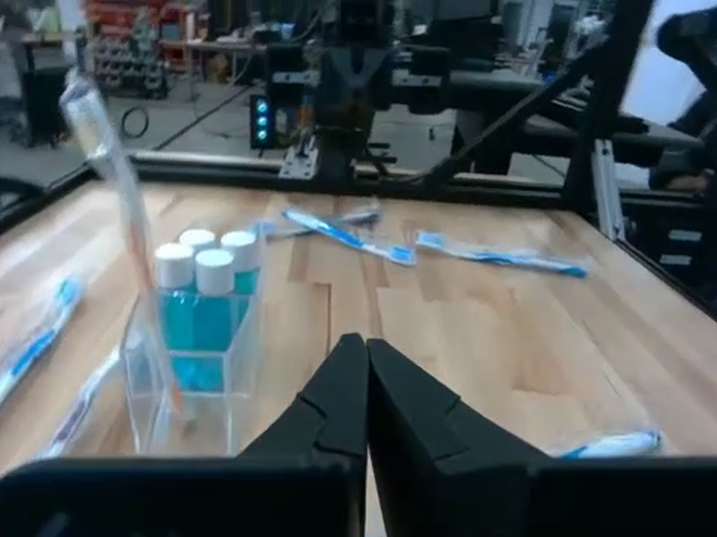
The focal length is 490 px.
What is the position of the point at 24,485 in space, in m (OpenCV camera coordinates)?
(-0.025, 0.016, 0.034)

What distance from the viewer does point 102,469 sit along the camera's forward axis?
0.111 ft

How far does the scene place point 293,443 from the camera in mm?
61

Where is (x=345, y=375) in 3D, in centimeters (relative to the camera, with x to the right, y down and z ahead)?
(-0.2, 1.9, 8.5)

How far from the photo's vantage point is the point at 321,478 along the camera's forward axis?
35 millimetres

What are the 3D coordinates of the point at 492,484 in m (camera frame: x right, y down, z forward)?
(0.012, 0.020, 0.045)

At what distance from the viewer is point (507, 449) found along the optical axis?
0.061 meters

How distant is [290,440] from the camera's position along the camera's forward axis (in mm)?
62

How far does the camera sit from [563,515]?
1.48 inches

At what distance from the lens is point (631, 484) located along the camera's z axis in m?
0.037

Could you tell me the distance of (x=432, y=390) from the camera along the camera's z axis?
80 mm

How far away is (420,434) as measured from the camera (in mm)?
65
